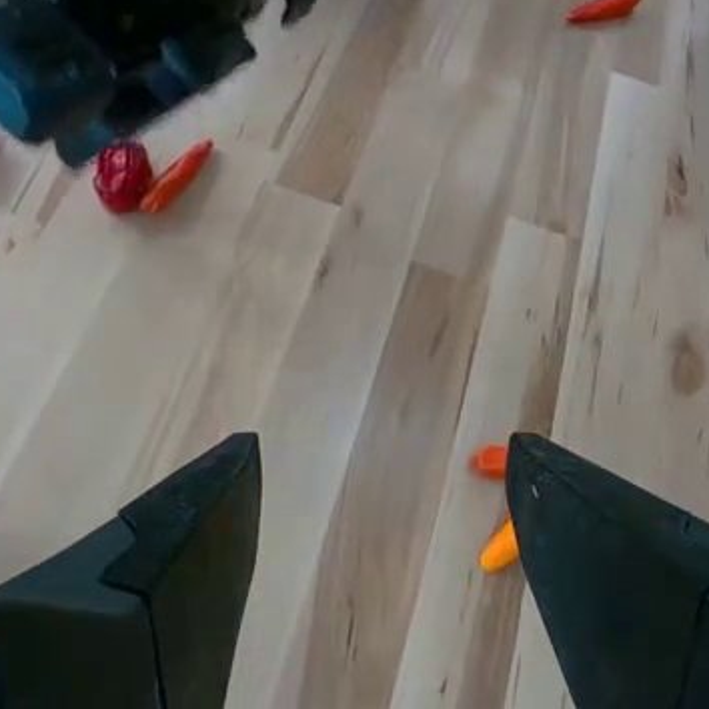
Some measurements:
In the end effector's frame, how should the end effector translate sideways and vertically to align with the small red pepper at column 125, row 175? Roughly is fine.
left: 11 cm, up: 3 cm

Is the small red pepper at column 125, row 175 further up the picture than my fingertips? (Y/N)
Y

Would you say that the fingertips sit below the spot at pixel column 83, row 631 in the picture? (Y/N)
N

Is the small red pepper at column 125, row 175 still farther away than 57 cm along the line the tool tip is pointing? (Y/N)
N

